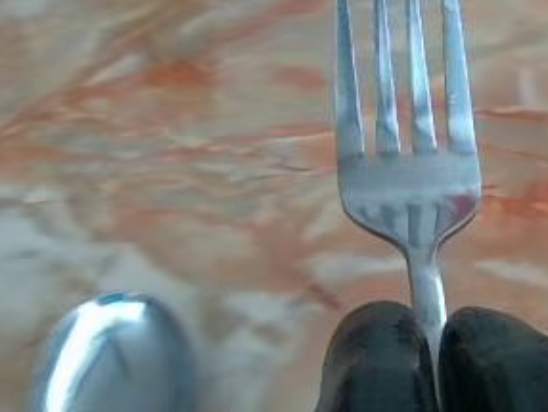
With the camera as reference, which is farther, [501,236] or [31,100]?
[31,100]

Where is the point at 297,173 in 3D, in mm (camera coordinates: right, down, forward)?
(8, -10, 252)

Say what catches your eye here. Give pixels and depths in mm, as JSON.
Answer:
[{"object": "fork", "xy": [411, 188], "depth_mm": 124}, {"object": "spoon", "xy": [106, 407], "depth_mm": 173}]

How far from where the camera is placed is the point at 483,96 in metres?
0.28

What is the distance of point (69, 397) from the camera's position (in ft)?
0.57

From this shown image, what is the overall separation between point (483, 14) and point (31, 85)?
0.611 ft

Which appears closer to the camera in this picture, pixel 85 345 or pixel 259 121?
pixel 85 345

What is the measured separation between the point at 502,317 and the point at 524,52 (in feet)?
0.77

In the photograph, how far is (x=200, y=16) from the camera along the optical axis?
0.36 meters

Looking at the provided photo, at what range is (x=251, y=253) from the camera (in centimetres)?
22.4

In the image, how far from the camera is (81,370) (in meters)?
0.18

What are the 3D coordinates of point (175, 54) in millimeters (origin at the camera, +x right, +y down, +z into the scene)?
(-39, -61, 330)

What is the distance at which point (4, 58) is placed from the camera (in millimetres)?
348

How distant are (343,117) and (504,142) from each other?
13.2cm

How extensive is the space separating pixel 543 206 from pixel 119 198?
0.13 m

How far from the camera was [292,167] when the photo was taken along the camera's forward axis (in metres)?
0.26

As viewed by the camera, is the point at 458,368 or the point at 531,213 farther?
the point at 531,213

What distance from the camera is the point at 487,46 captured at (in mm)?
304
